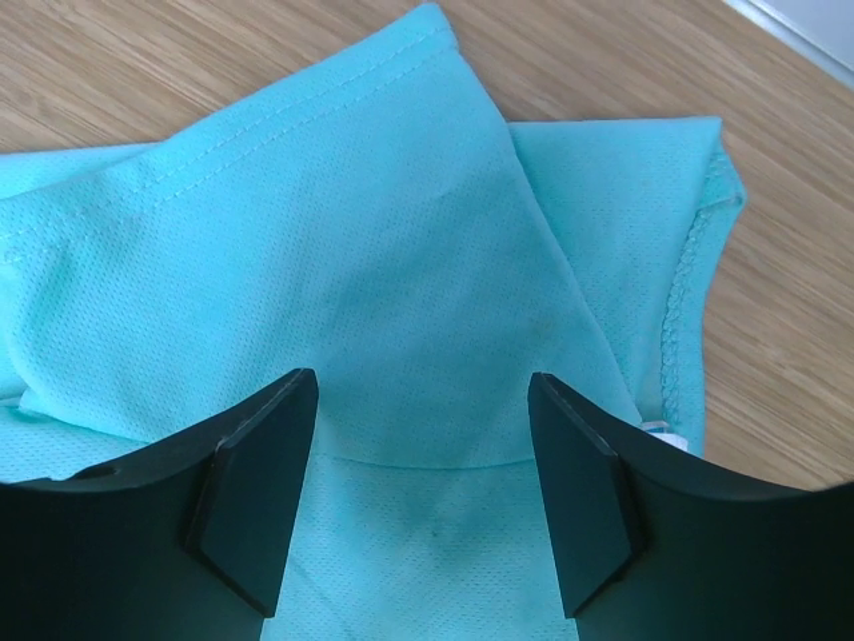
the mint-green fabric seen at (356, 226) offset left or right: Left 0.019 m.
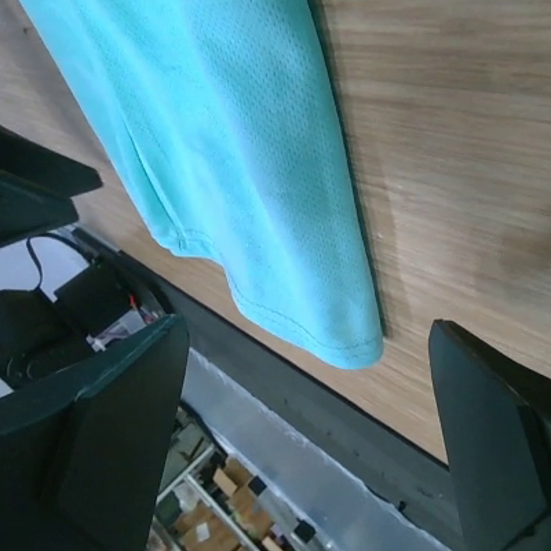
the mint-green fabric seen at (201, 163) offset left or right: Left 0.040 m.
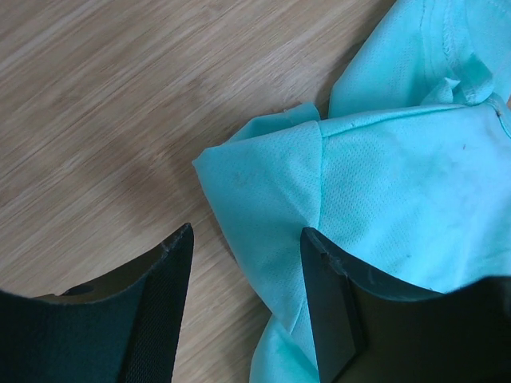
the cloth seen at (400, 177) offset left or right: Right 0.079 m.
